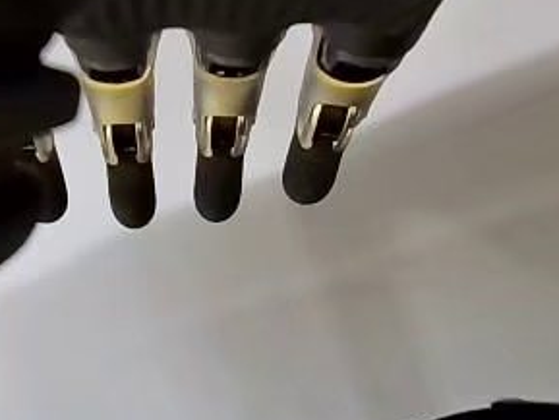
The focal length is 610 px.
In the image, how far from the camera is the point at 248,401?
61.9cm

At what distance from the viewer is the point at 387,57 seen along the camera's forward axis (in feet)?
0.451

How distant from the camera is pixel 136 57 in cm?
14.0

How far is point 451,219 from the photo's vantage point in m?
0.565

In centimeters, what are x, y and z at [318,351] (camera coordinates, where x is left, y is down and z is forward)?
(-3.9, 13.9, 59.9)

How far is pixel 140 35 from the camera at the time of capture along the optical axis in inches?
4.19

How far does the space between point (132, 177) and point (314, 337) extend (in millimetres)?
443

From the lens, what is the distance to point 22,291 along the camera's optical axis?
0.685 metres

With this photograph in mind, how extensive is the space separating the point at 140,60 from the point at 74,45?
0.74 inches

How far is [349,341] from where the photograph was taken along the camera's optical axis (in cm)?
59.1

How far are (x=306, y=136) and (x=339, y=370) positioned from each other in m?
0.455

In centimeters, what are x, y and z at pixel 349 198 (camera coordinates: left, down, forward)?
(-6.3, -0.9, 58.6)

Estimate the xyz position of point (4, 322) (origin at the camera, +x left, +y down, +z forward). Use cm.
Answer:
(33.2, 13.2, 69.4)

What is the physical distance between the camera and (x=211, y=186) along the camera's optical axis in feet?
0.634

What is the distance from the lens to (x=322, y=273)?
59.7 cm
